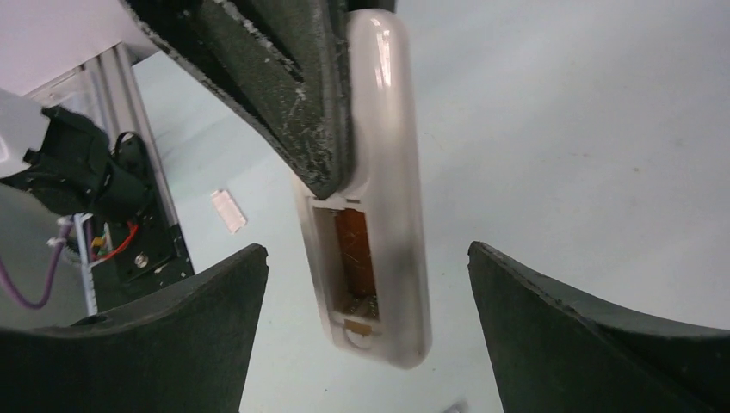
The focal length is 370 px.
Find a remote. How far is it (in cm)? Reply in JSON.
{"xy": [383, 173], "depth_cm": 11.0}
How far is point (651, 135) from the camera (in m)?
0.372
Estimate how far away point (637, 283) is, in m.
0.325
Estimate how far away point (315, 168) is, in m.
0.110
